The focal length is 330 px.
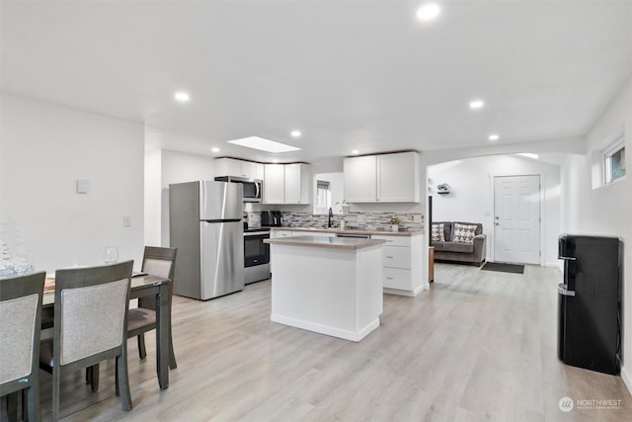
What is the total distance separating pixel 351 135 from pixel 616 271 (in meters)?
2.97

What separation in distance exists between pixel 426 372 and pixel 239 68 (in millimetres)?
2680

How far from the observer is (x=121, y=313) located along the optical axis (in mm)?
2031

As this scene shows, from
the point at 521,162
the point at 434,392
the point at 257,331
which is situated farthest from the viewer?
the point at 521,162

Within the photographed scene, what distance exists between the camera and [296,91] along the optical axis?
8.98 feet

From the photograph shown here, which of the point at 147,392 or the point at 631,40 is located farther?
the point at 147,392

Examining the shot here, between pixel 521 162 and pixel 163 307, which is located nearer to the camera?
pixel 163 307

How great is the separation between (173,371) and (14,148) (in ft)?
7.60

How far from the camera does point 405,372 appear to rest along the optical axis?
258 cm

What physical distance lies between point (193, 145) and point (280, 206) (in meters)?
2.52

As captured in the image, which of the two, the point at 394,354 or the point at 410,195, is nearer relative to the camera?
the point at 394,354

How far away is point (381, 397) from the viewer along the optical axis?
2.22 m

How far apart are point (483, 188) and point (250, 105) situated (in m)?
6.75

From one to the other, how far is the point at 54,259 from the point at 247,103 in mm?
2306

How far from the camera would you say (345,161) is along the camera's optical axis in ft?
19.2

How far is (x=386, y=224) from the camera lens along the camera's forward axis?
19.1 feet

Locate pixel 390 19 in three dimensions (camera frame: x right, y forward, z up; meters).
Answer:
(0.39, 1.69, 0.99)

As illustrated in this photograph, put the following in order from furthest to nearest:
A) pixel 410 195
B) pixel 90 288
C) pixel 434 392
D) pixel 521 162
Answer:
pixel 521 162 → pixel 410 195 → pixel 434 392 → pixel 90 288

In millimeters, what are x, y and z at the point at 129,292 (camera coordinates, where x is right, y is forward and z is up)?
(-1195, 2105, -520)

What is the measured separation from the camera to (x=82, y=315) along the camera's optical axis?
1.83 metres

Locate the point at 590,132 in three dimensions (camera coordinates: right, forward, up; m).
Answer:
(3.33, 3.99, 0.95)

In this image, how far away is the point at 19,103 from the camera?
111 inches

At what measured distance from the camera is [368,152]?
552cm
